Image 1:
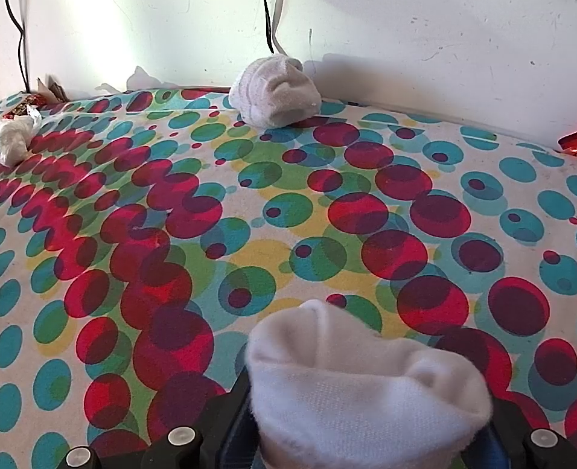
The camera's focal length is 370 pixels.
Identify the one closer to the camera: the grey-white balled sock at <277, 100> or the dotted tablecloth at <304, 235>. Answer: I'd say the dotted tablecloth.
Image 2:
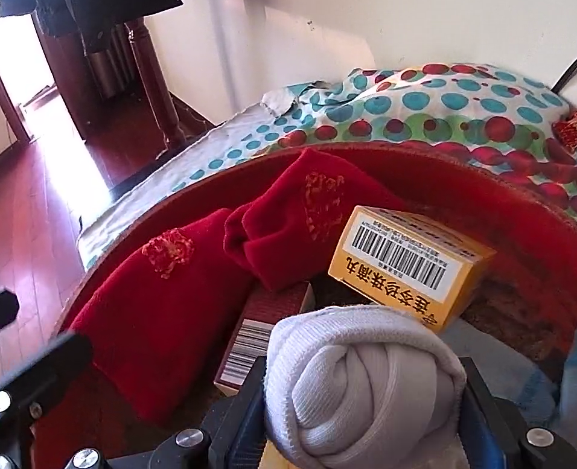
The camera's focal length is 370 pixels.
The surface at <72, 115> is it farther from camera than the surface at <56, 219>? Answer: Yes
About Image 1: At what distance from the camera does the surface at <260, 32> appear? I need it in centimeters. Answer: Estimated at 25.6 cm.
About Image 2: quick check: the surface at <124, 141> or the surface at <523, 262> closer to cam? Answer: The surface at <523, 262>, it seems.
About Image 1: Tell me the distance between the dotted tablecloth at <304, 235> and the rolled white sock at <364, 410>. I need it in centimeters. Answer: Straight line: 10.8 cm.
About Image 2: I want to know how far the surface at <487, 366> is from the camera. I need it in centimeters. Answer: The depth is 13.1 cm.
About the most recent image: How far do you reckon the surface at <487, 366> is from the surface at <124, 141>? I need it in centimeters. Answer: Roughly 191.8 cm.
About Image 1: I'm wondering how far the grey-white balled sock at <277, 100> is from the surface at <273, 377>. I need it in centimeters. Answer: It comes to 17.5 cm.
